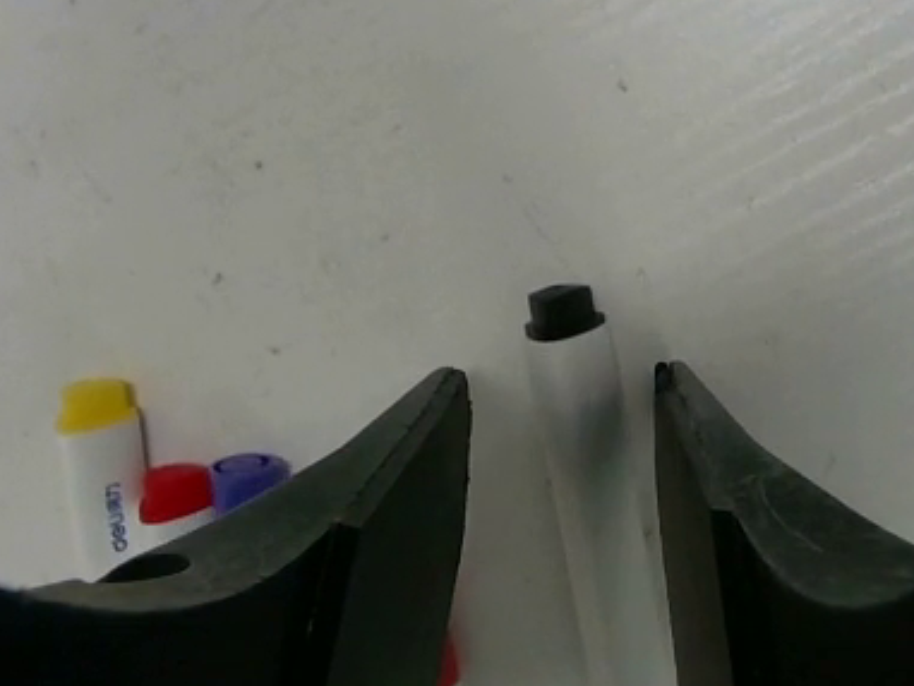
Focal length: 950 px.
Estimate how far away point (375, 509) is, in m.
0.089
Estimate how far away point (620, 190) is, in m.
0.148
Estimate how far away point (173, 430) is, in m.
0.166
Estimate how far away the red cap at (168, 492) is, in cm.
15.6
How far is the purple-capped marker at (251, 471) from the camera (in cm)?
15.8
